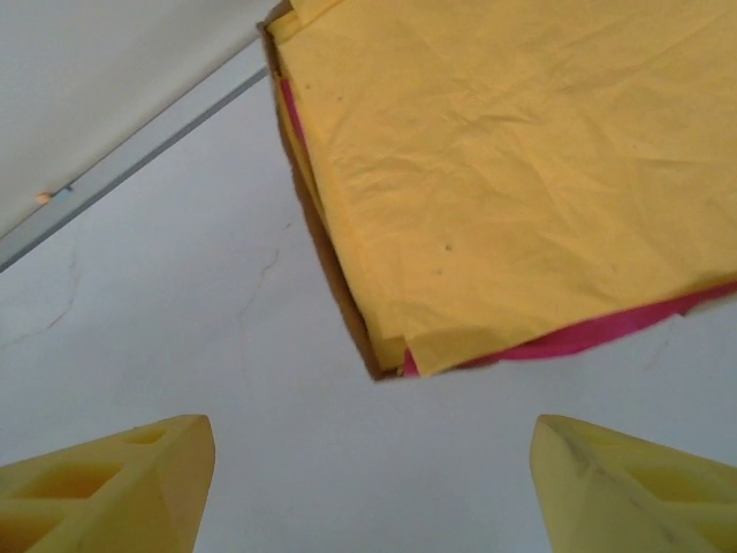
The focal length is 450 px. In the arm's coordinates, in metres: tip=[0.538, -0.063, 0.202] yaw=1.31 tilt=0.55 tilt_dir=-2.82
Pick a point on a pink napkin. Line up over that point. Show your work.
Pink napkin: pixel (622, 328)
Going straight down, the gripper lands at: (458, 341)
Offset right in the image ~ 0.072 m
Offset up in the image ~ 0.008 m
Image right, in the arm's axes = (cos(yaw), sin(yaw)) = (cos(1.31), sin(1.31)) = (0.258, 0.966)
Image up, in the arm's axes = (-sin(yaw), cos(yaw)) = (-0.966, 0.258)
Move = offset right * image right + offset up * image up = 0.072 * (0.258, 0.966) + 0.008 * (-0.966, 0.258) = (0.011, 0.072) m
Goal = tip + move = (0.538, -0.063) + (0.011, 0.072) = (0.549, 0.009) m
Distance to move = sqrt(0.011**2 + 0.072**2) = 0.073 m
Lined up to begin with (within 0.02 m)? 0.073 >= 0.02, so no
